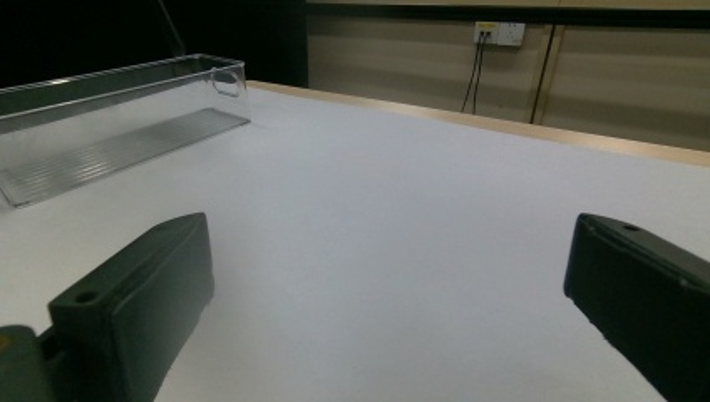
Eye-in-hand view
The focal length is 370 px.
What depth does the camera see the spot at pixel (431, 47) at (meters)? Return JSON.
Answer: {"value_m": 1.493}
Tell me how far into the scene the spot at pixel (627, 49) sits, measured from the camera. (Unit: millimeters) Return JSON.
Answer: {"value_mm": 1209}
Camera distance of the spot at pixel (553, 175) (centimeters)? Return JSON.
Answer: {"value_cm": 32.4}
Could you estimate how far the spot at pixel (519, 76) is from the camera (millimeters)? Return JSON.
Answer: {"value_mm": 1389}
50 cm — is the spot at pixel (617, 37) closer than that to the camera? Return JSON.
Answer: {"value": false}
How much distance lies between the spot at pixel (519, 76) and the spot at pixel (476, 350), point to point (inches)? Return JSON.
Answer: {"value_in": 57.0}
